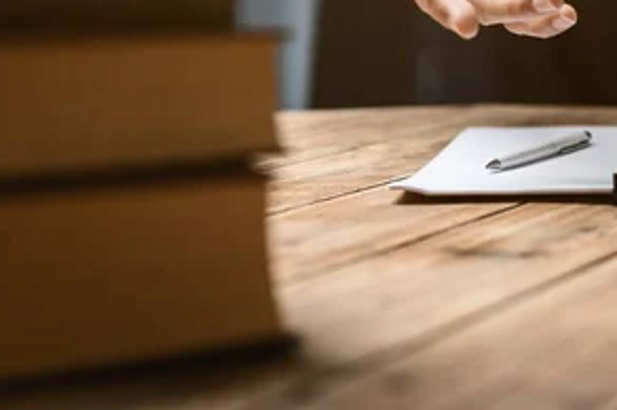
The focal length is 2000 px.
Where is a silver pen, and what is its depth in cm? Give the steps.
Position in the image: (541, 153)
Edges: (487, 168), (590, 136)
Apparent span = √((590 - 487)² + (168 - 136)²) = 108 px
Actual span ≈ 6.8 cm
Distance = focal length × actual span / apparent span = 2000 × 6.8 / 108 = 125.9 cm
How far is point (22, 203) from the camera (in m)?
0.82
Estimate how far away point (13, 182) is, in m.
0.82
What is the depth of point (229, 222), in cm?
84.7
